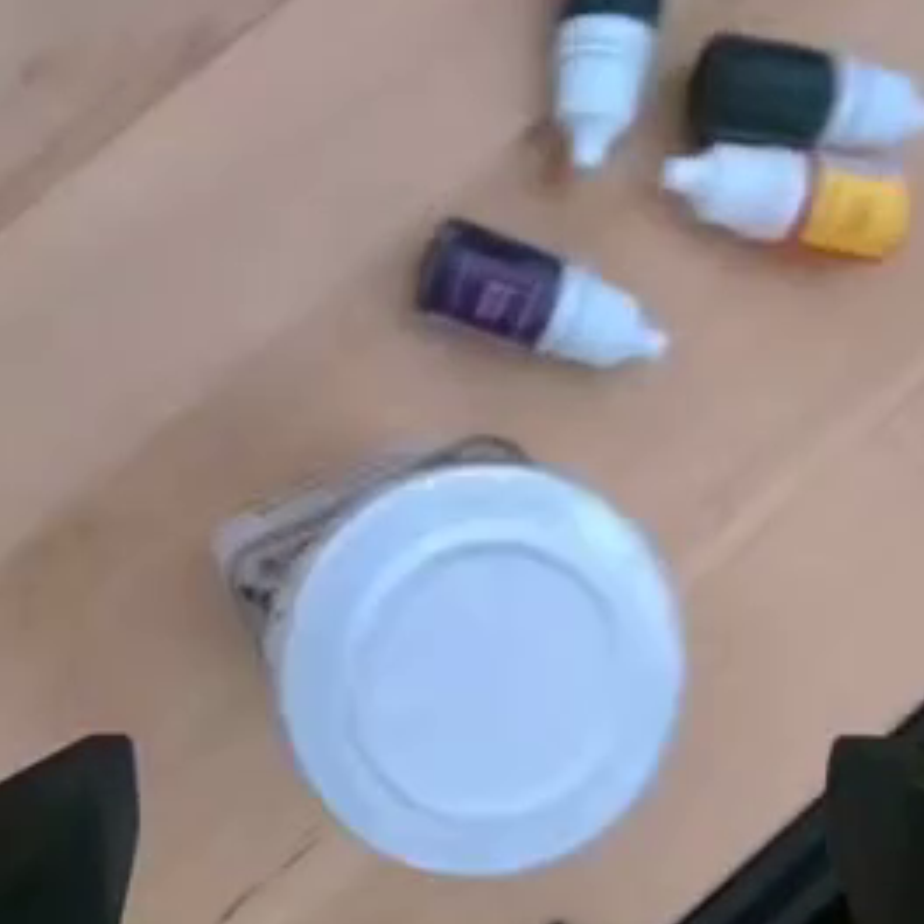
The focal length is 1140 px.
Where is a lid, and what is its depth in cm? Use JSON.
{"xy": [484, 621], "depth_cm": 12.6}
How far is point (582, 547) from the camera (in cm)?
12.7
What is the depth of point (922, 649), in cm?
25.7
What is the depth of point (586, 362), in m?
0.224
